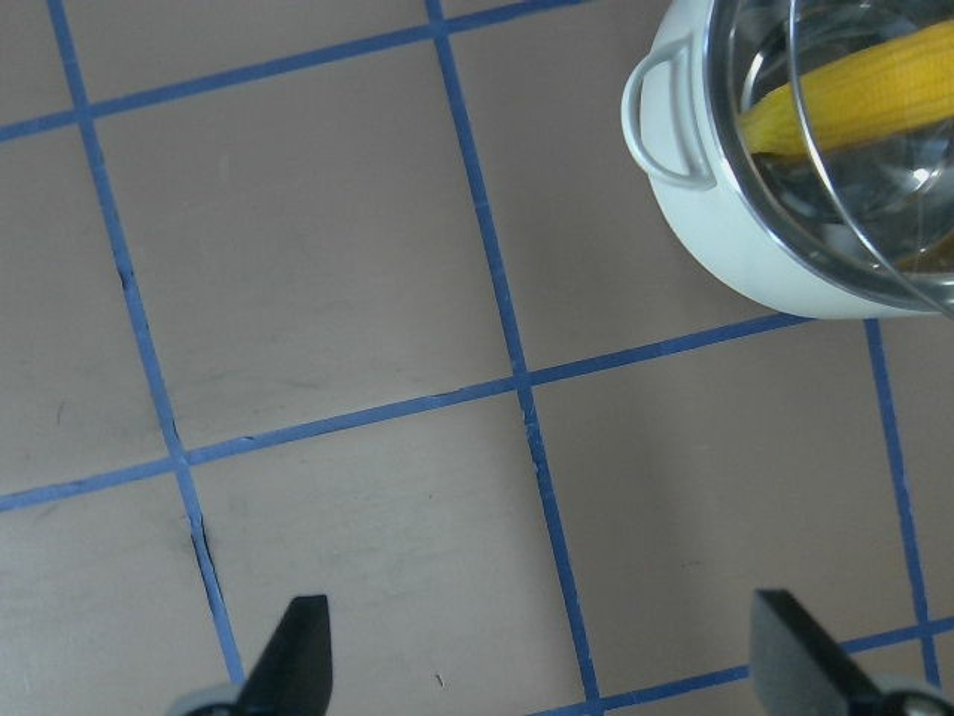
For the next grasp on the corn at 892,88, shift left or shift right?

Right.

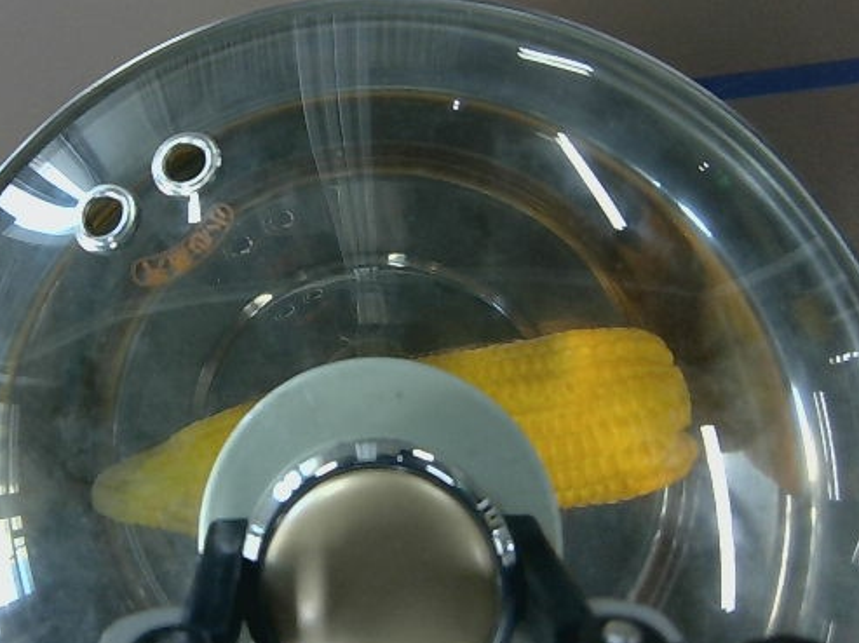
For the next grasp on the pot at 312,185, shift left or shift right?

Left.

